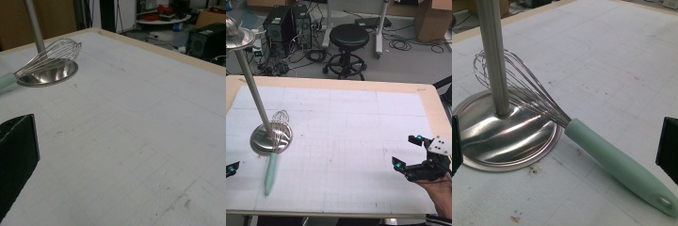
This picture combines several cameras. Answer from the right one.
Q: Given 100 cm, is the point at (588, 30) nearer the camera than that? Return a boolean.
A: True
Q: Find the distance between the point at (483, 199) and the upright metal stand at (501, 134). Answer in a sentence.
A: The segment joining the point at (483, 199) and the upright metal stand at (501, 134) has a length of 7.4 cm.
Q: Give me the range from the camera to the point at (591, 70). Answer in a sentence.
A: As far as I can tell, the point at (591, 70) is 37.0 cm from the camera.
